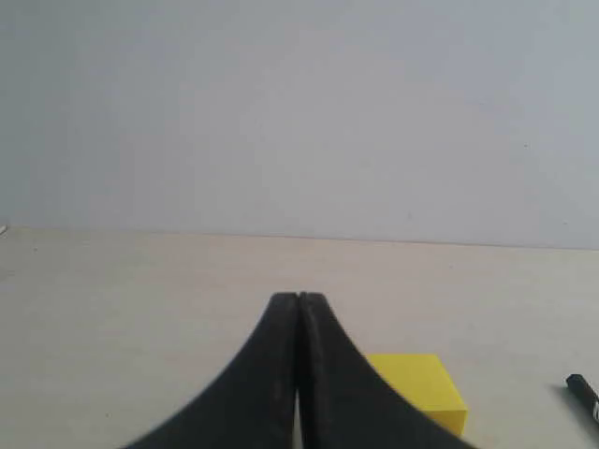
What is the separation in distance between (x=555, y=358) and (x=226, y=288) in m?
0.362

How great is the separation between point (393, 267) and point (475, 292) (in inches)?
4.27

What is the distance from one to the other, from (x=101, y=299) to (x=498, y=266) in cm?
52.4

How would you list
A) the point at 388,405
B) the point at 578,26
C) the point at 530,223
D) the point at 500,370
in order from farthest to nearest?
the point at 530,223, the point at 578,26, the point at 500,370, the point at 388,405

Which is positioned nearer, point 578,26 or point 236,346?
point 236,346

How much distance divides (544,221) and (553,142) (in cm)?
12.6

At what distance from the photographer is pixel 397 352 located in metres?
0.465

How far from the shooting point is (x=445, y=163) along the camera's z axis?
66.4 centimetres

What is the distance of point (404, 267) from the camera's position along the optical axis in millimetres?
635

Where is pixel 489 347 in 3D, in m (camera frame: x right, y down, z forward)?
(0.199, 0.149, 0.482)

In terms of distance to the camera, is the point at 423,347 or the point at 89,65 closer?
the point at 423,347

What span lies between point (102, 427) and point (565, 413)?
38.5cm

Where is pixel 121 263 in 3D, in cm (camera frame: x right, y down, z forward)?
(-22.9, 7.7, 60.1)

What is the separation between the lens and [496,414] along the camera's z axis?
0.396 metres

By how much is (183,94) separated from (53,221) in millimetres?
278

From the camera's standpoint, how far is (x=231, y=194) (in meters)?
0.672

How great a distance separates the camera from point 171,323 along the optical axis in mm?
489

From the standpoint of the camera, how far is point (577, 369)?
458mm

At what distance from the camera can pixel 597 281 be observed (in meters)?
0.634

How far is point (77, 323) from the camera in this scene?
48.0 centimetres

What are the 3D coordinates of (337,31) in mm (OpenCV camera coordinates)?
(50, -217, 581)

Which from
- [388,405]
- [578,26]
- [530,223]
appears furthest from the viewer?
[530,223]
